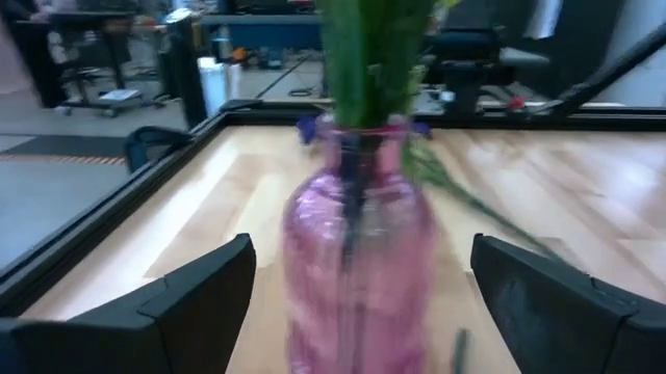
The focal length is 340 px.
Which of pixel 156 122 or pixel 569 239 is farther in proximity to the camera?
pixel 156 122

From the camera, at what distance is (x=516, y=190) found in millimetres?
334

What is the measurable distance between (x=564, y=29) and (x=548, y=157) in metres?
4.04

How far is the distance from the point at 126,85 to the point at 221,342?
4603 mm

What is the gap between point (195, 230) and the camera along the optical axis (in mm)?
273

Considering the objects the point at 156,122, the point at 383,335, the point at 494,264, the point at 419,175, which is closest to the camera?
the point at 494,264

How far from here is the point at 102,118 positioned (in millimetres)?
3286

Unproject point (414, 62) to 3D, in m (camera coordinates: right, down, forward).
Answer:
(0.023, -0.038, 0.100)

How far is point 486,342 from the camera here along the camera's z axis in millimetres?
181

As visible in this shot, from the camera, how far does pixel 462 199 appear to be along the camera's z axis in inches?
12.47

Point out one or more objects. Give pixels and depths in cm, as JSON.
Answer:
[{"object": "pink vase", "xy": [358, 259], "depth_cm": 11.4}]

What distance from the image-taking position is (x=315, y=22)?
2.475 ft

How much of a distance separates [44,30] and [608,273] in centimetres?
432.1

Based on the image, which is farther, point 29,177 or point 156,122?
point 156,122

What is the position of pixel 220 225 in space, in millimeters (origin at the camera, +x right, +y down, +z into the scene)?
(-96, 30, 279)

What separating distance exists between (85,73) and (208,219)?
422.8 cm

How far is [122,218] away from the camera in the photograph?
28.1 centimetres

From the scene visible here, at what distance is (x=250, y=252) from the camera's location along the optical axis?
0.324ft
